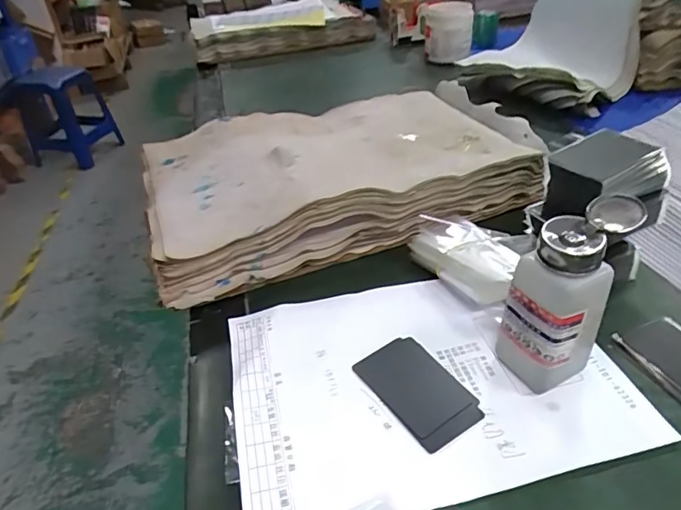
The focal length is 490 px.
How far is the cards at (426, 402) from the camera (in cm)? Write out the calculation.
Edge pixels: (380, 347), (460, 435)
Actual size ≈ 9.3 cm
Size in pixels = √((460 − 380)² + (435 − 347)²) = 119 px
Depth = focal length × actual size ÷ size in pixels = 490 × 9.3 ÷ 119 = 38.3 cm
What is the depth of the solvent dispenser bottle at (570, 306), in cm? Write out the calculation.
Edge pixels: (615, 195), (534, 392)
Actual size ≈ 15.5 cm
Size in pixels = √((615 − 534)² + (392 − 195)²) = 213 px
Depth = focal length × actual size ÷ size in pixels = 490 × 15.5 ÷ 213 = 35.7 cm
